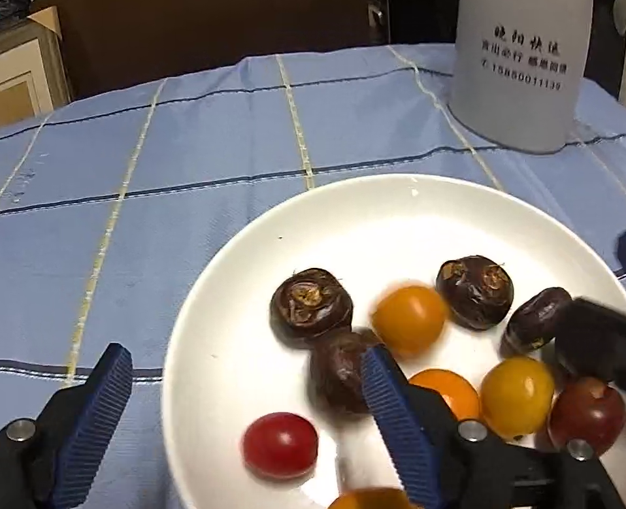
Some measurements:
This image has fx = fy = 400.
Check: the small red cherry tomato @ (279, 443) nearer than 100 mm to camera? Return a boolean.

false

Find the distance between the blue checked tablecloth @ (121, 212) and the camera. (in millimetres) Just the number.

290

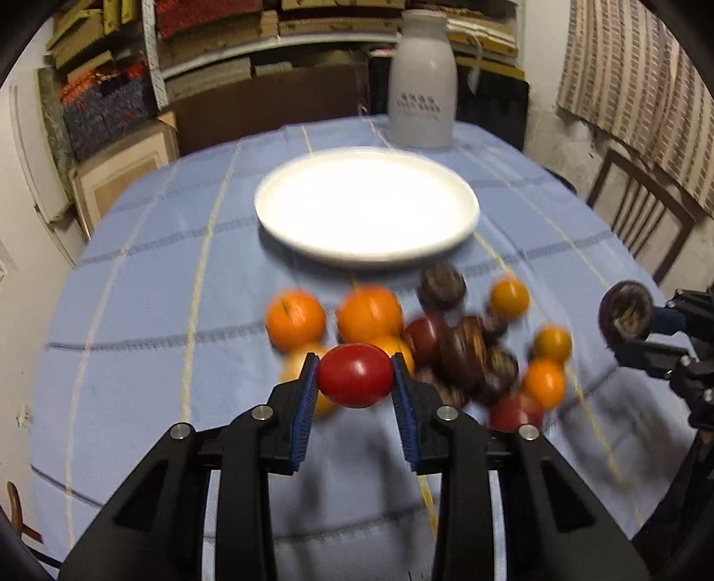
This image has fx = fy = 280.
Check: the white plate @ (464, 223) nearer than 100 mm to camera? Return a boolean.

false

Find the distance between the white jug @ (422, 81) and the camera. (in millimetres) Just the number.

371

